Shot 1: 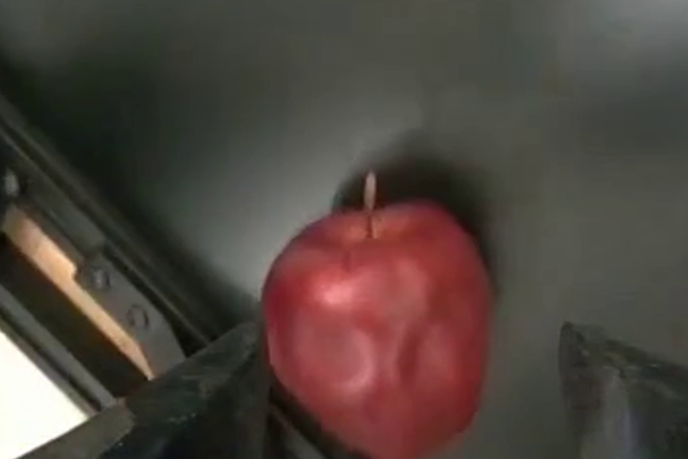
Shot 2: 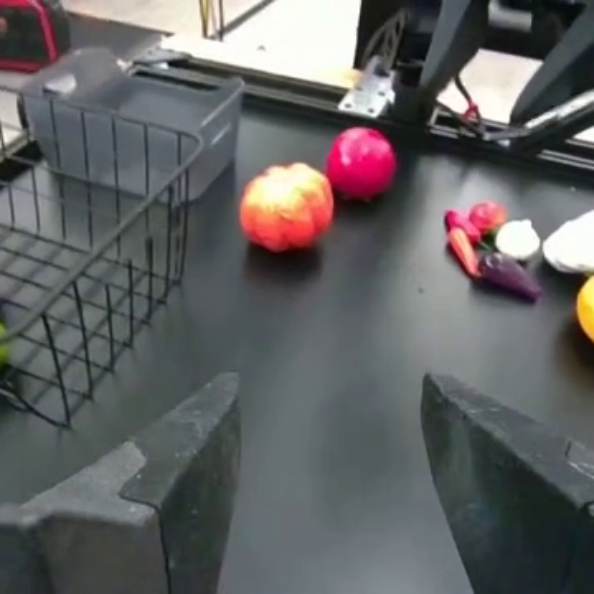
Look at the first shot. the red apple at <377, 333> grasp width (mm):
71
